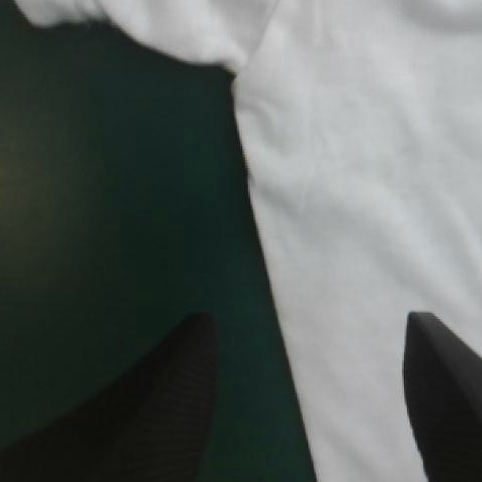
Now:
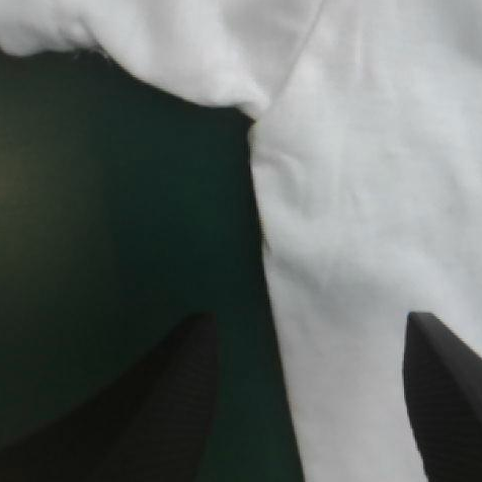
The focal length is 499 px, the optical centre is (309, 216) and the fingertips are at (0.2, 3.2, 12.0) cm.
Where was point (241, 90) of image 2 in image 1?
[223, 50]
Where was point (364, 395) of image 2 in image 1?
[340, 305]
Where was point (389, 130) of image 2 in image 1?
[348, 82]
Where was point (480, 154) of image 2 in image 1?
[427, 102]
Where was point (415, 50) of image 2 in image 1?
[367, 15]
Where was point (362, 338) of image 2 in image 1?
[335, 256]
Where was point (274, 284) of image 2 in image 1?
[259, 210]
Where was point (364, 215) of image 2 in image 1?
[331, 153]
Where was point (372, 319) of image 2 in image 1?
[343, 239]
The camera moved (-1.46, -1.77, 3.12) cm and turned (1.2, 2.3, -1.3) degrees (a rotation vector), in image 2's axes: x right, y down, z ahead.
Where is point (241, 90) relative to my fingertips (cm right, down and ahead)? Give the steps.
Match in image 1: (223, 50)
Lens distortion: small
Without the rotation = (223, 50) rotated by (-1.2, -2.3, 1.3) degrees = (207, 58)
Parallax in x = 207 − 241 = -34 px
Pixels from centre = 207 − 309 = -102 px
Depth = (focal length × move right − pixels from centre × move ahead) / parallax = (499 × (-1.46) − (-102) × 3.12) / (-34) = (-728.54 − (-318.24)) / (-34) = -410.3 / (-34) = 12.1 cm
Right of the camera = (x − centre x) × depth / focal length = (241 − 309) × 12.1 / 499 = -1.6 cm
Down from the camera = (y − centre y) × depth / focal length = (90 − 216) × 12.1 / 499 = -3.1 cm
Offset = (right, down, depth) − fingertips = (-1.6, -3.1, 12.1) − (0.2, 3.2, 12.0) = (-1.8, -6.3, 0.1) cm
Is that point where the fingertips would close? no
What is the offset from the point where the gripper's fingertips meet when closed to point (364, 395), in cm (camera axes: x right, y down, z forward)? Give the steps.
Match in image 1: (340, 305)
Lens distortion: small
Without the rotation = (340, 305) rotated by (-1.2, -2.3, 1.3) degrees = (318, 316)
Parallax in y = 316 − 395 = -79 px
Pixels from centre = 316 − 216 = 100 px
Depth = (focal length × move down − pixels from centre × move ahead) / parallax = (499 × (-1.77) − 100 × 3.12) / (-79) = (-883.23 − 312) / (-79) = -1195.23 / (-79) = 15.1 cm
Right of the camera = (x − centre x) × depth / focal length = (364 − 309) × 15.1 / 499 = 1.7 cm
Down from the camera = (y − centre y) × depth / focal length = (395 − 216) × 15.1 / 499 = 5.4 cm
Offset = (right, down, depth) − fingertips = (1.7, 5.4, 15.1) − (0.2, 3.2, 12.0) = (1.5, 2.2, 3.1) cm
Is that point where the fingertips would close? no
